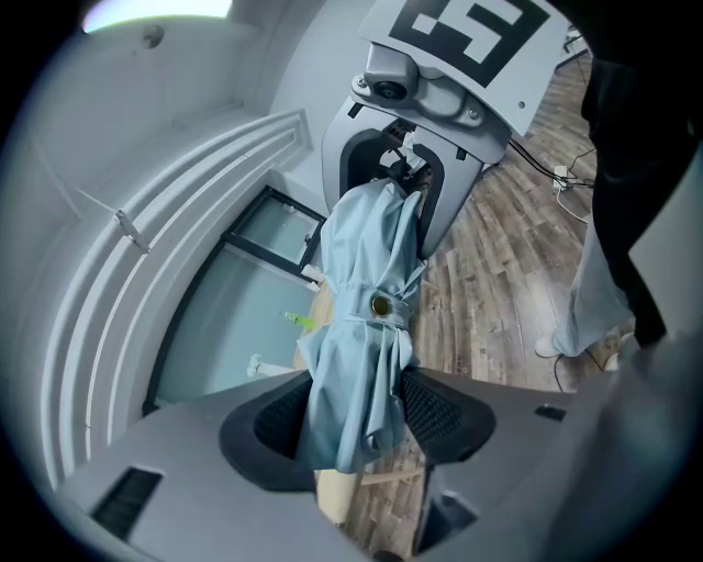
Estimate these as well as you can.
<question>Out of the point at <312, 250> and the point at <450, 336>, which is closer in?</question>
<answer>The point at <450, 336></answer>
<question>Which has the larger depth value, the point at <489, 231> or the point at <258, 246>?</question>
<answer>The point at <258, 246></answer>
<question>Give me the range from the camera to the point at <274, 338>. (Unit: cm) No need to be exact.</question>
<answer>141 cm</answer>
